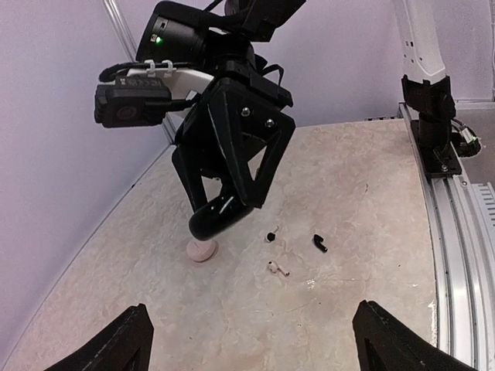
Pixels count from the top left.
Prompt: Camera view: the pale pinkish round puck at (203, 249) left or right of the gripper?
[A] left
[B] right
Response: A

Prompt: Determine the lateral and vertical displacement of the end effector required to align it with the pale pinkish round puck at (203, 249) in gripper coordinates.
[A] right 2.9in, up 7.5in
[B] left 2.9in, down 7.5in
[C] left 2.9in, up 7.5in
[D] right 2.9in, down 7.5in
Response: B

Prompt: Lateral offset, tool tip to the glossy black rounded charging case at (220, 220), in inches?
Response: left 0.7in

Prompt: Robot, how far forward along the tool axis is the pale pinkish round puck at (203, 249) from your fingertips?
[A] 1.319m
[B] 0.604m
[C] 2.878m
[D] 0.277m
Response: D

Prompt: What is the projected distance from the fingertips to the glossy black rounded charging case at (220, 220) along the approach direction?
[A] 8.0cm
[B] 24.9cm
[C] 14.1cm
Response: A

